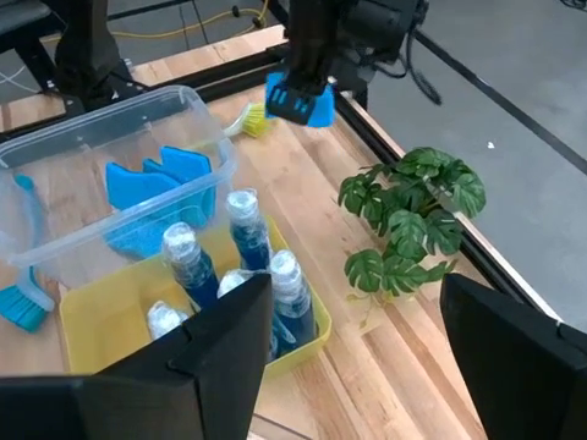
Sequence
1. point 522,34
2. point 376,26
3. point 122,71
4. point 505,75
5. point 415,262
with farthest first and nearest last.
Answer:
point 522,34
point 505,75
point 122,71
point 415,262
point 376,26

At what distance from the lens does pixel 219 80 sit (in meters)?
0.783

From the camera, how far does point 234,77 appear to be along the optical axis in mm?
781

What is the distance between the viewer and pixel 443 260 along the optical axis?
0.460 m

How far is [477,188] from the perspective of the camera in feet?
1.443

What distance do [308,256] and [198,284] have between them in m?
0.183

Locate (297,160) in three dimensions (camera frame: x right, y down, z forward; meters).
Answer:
(0.008, -0.096, 0.647)

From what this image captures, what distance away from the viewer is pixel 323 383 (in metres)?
0.442

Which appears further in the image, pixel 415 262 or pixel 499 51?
pixel 499 51

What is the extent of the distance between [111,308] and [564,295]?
1466mm

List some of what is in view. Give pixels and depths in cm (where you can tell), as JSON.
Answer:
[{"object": "plant", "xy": [409, 214], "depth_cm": 44.4}, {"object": "bottles", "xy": [231, 286]}]

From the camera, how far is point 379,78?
2.137 meters

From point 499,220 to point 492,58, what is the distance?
3.851ft

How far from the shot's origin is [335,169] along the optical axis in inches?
24.81

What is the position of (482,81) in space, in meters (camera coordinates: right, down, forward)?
(1.029, -0.756, 2.070)

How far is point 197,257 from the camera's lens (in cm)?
38.8

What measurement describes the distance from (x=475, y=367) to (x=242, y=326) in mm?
51
